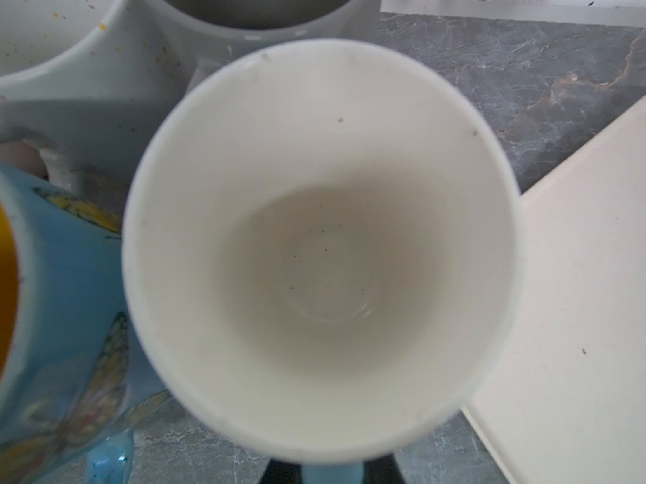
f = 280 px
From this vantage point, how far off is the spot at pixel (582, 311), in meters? 0.169
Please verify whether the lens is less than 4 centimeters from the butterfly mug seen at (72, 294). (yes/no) no
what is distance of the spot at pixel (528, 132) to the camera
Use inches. 7.8
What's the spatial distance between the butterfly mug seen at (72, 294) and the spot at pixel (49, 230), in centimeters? 1.4
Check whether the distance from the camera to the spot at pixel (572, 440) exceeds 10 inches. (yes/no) no
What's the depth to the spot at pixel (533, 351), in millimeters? 164
